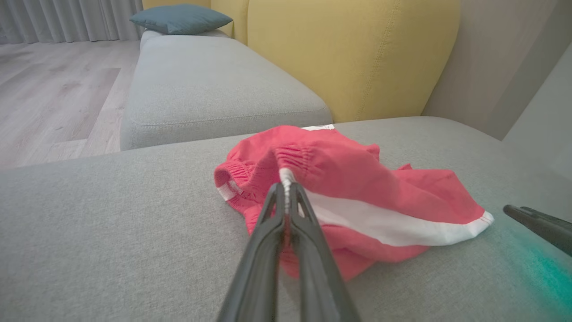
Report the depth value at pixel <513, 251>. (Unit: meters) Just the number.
0.236

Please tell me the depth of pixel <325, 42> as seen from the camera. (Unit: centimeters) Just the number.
68.7

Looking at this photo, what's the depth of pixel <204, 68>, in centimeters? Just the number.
69.3

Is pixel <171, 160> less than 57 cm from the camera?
yes

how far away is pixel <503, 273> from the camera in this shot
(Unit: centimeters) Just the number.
21.5

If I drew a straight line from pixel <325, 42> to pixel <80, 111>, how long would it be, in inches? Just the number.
52.1

